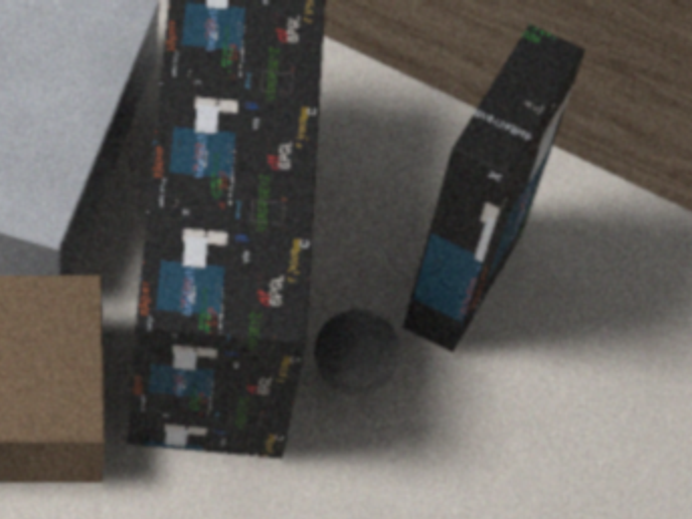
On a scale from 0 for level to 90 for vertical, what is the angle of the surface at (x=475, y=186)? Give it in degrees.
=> 90
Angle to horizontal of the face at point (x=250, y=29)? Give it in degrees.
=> 0
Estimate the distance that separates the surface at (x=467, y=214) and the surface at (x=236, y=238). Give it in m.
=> 0.100
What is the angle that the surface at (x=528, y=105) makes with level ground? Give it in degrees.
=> 0
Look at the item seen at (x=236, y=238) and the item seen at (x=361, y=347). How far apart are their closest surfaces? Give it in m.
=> 0.010
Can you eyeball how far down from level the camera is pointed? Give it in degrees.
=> 57
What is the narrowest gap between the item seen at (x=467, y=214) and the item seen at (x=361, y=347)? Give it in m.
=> 0.015
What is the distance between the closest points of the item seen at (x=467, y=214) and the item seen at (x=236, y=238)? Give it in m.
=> 0.053
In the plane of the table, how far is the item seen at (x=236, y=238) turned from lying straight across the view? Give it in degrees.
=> 88
